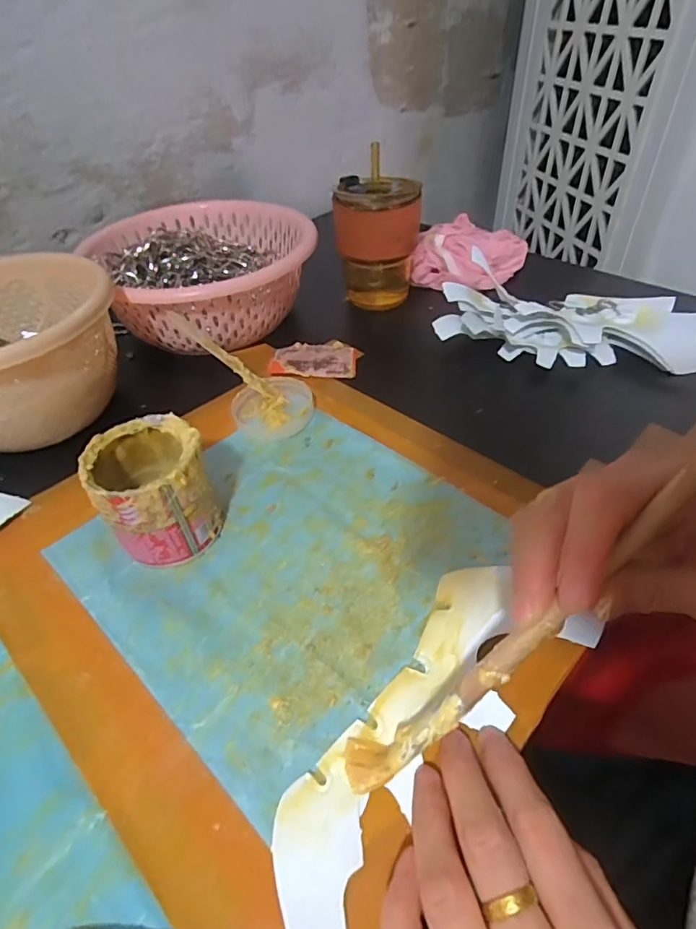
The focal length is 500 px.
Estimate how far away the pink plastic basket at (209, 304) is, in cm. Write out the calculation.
Endpoints: (74, 252), (315, 226)
Actual size ≈ 25.3 cm
Size in pixels = √((315 - 74)² + (252 - 226)²) = 242 px
Distance from the camera = focal length · actual size / size in pixels = 500 · 25.3 / 242 = 52.3 cm
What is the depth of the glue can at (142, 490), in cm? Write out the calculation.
Endpoints: (130, 420), (175, 565)
Actual size ≈ 9.5 cm
Size in pixels = √((175 - 130)² + (565 - 420)²) = 152 px
Distance from the camera = focal length · actual size / size in pixels = 500 · 9.5 / 152 = 31.2 cm
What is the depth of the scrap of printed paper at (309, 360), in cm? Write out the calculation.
Endpoints: (270, 359), (356, 364)
Actual size ≈ 8.2 cm
Size in pixels = √((356 - 270)² + (364 - 359)²) = 86 px
Distance from the camera = focal length · actual size / size in pixels = 500 · 8.2 / 86 = 47.7 cm
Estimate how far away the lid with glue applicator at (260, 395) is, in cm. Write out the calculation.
Endpoints: (173, 325), (314, 402)
Actual size ≈ 13.5 cm
Size in pixels = √((314 - 173)² + (402 - 325)²) = 161 px
Distance from the camera = focal length · actual size / size in pixels = 500 · 13.5 / 161 = 41.9 cm
